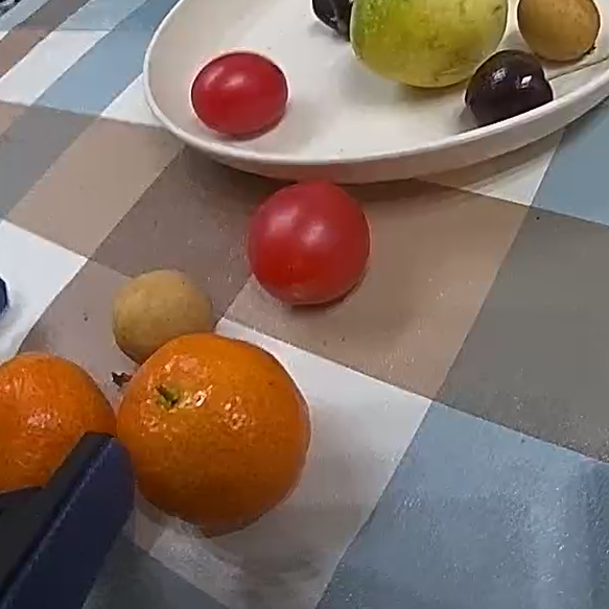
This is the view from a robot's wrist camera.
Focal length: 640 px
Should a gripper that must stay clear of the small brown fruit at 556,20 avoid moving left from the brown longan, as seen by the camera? no
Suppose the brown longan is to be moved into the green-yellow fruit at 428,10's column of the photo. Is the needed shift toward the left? no
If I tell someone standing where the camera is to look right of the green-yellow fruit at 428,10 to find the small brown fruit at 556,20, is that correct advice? yes
